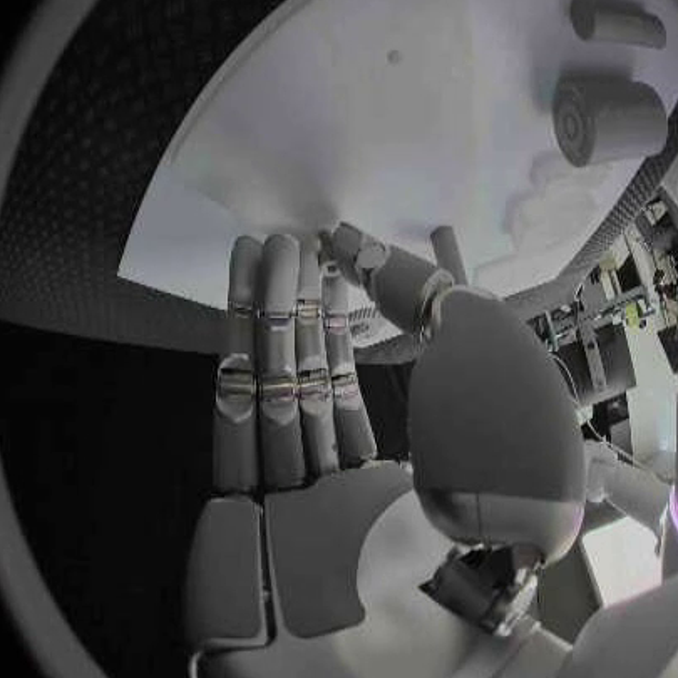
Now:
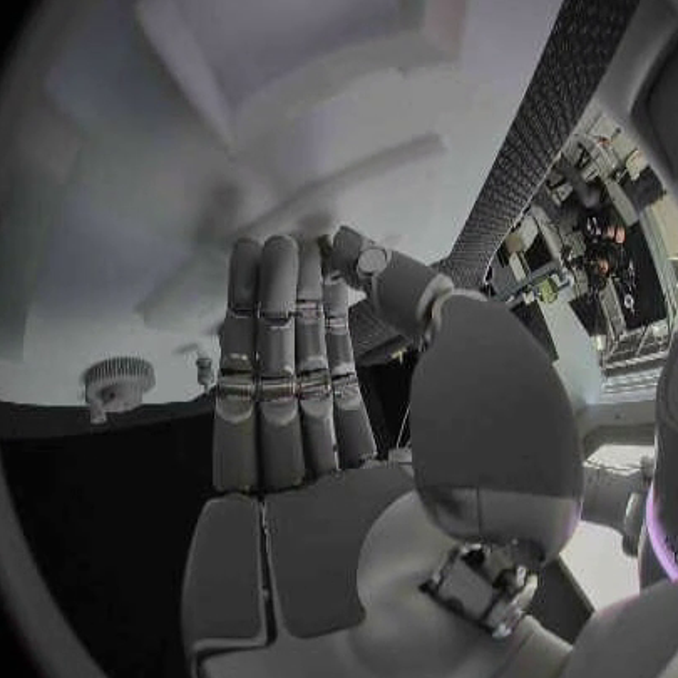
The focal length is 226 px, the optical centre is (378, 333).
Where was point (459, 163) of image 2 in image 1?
[571, 243]
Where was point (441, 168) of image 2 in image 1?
[563, 247]
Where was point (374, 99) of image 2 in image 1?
[549, 231]
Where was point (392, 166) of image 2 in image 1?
[546, 249]
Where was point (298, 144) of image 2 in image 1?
[521, 242]
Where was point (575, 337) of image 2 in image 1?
[656, 369]
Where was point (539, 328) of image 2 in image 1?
[622, 352]
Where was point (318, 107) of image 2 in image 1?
[533, 234]
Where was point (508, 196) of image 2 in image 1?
[596, 248]
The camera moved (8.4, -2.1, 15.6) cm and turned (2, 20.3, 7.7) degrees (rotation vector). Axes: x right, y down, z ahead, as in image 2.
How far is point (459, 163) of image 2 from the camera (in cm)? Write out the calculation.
Same point in image 1: (571, 243)
Lens distortion: too large to triangulate
Depth by eye ≈ 11.4 cm
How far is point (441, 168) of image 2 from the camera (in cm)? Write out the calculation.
Same point in image 1: (563, 247)
Lens distortion: too large to triangulate
Depth by eye ≈ 11.0 cm
